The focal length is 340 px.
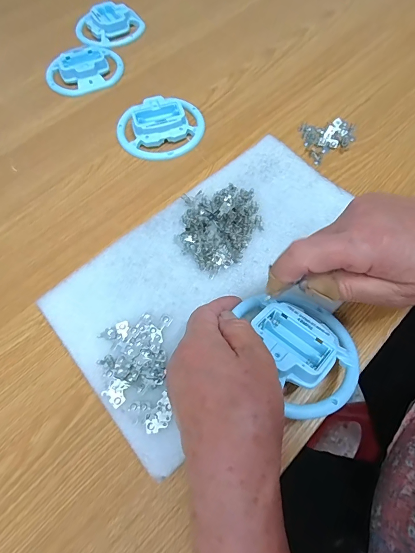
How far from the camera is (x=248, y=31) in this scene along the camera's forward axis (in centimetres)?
52.6

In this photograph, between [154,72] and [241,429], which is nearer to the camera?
[241,429]

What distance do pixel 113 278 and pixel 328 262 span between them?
193mm

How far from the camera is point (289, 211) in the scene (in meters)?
0.343

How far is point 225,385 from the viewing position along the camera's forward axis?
188mm

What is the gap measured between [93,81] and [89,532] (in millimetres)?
497

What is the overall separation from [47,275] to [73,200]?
9.4 centimetres

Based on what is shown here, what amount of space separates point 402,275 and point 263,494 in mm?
147

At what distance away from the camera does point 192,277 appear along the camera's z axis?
0.311m

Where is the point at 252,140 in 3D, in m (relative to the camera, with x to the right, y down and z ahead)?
(0.054, -0.164, 0.406)

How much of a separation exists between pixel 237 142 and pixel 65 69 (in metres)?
0.259

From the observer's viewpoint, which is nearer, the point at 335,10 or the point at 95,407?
the point at 95,407

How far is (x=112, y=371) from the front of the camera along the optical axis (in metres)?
0.271

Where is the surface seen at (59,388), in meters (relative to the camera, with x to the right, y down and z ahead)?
(-0.123, 0.093, 0.279)

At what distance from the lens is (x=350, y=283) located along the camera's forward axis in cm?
22.2

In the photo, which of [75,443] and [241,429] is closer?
[241,429]

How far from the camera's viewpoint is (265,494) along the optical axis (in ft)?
0.543

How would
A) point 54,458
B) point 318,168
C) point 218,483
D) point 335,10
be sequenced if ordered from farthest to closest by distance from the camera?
point 335,10, point 318,168, point 54,458, point 218,483

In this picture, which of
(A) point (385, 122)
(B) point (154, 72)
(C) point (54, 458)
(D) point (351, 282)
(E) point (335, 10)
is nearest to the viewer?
(D) point (351, 282)

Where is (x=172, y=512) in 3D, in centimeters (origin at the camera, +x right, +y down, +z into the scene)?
(-2.5, 16.7, 23.8)

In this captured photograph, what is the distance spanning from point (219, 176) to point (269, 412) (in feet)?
0.857

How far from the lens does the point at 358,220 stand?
0.216m

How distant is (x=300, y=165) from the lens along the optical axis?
14.63 inches
